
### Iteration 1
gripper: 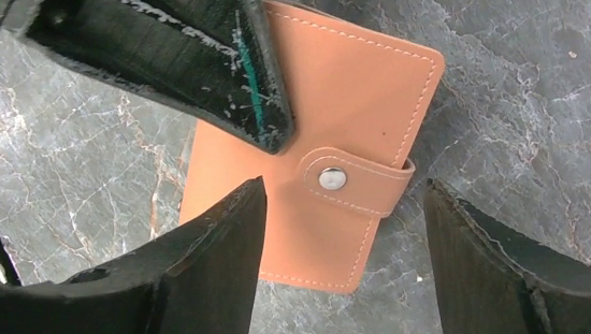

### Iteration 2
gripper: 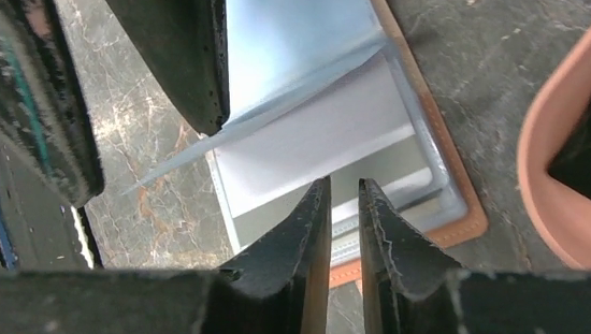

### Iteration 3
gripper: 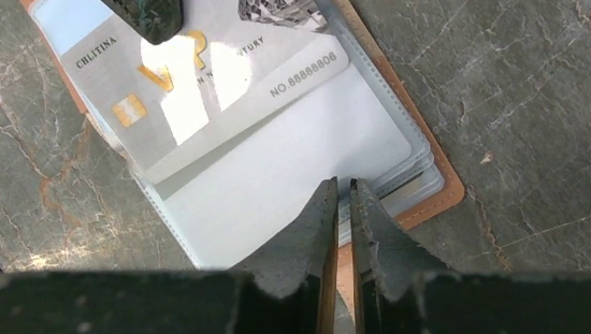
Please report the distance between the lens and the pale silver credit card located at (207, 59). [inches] That's 6.1 inches.
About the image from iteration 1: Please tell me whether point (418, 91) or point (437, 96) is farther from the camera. Point (437, 96) is farther.
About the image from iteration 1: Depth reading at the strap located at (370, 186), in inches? It's 6.4 inches away.
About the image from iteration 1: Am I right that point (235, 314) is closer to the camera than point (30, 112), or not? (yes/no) Yes.
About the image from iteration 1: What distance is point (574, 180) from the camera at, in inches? About 8.1 inches from the camera.
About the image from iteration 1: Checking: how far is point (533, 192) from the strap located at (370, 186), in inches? ~3.9 inches
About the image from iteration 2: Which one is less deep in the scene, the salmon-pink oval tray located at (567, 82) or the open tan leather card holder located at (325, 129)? Closer: the salmon-pink oval tray
